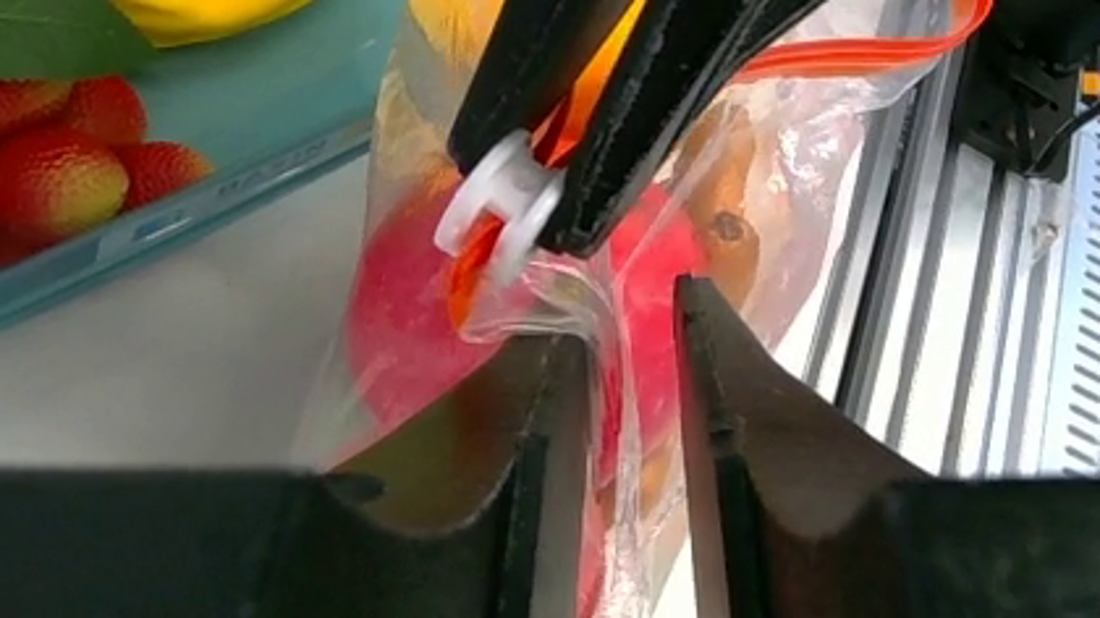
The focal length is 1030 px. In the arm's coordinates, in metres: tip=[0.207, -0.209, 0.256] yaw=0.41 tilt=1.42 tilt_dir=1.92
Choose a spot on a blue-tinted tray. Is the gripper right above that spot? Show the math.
Blue-tinted tray: at (260, 95)
Spot straight below the gripper: (391, 572)
Error right in the picture ≈ -0.076 m
Error up in the picture ≈ 0.173 m
Picture right, in the arm's axes = (cos(yaw), sin(yaw)) = (cos(0.41), sin(0.41)) = (0.917, 0.399)
Picture up, in the arm's axes = (-sin(yaw), cos(yaw)) = (-0.399, 0.917)
Move = error right * picture right + error up * picture up = -0.076 * (0.917, 0.399) + 0.173 * (-0.399, 0.917) = (-0.139, 0.128) m
Target = tip + move = (0.207, -0.209) + (-0.139, 0.128) = (0.068, -0.081) m
Distance to move = sqrt((-0.139)^2 + 0.128^2) = 0.189 m
Lined up (within 0.02 m)? 0.189 >= 0.02, so no
